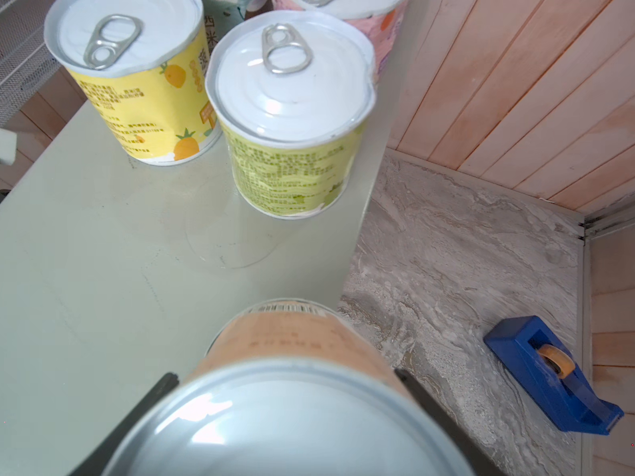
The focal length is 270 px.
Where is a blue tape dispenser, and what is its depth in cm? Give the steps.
Location: (550, 374)
Opposite edges: (531, 398), (574, 360)
Apparent size = sqrt((574 - 531)^2 + (398 - 360)^2) = 57 px
Real size: about 8.5 cm
Distance from the camera = focal length * real size / apparent size = 270 * 8.5 / 57 = 40.3 cm
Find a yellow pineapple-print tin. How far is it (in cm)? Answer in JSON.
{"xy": [138, 91], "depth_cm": 12.6}
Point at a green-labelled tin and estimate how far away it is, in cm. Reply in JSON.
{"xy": [288, 137], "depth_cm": 10.6}
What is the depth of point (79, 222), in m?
0.160
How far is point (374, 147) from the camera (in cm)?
17.6
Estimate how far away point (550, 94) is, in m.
0.426
